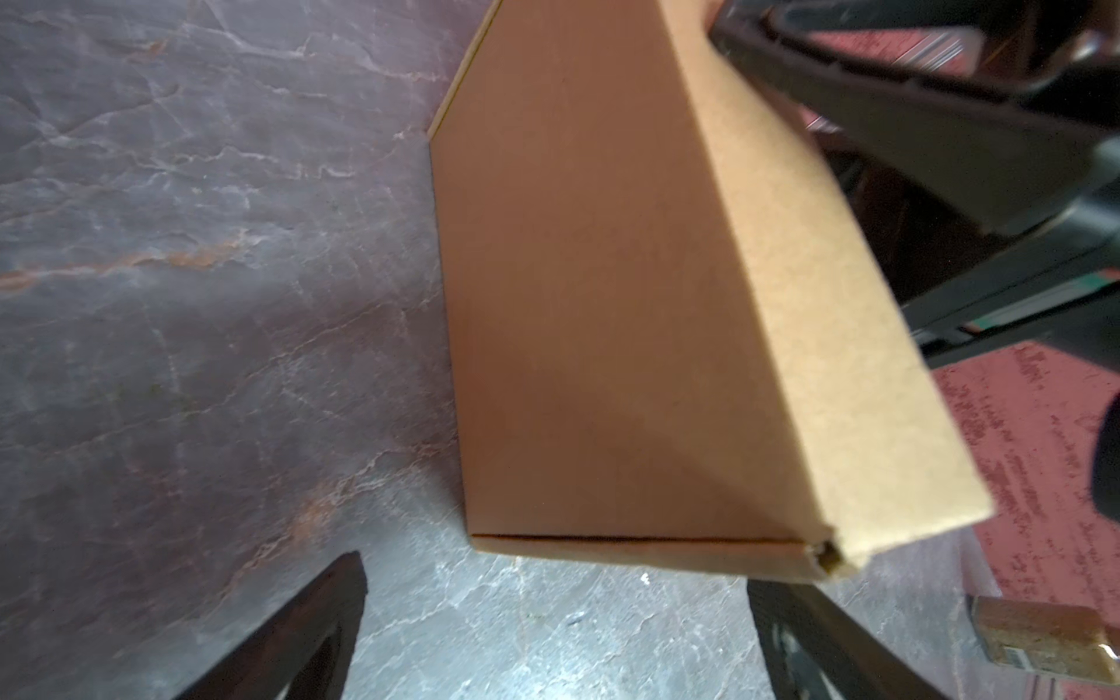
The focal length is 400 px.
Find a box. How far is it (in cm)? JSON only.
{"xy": [706, 416], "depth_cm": 8.1}
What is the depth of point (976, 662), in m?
0.398
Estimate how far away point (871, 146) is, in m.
0.087
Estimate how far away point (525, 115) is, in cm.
14.3
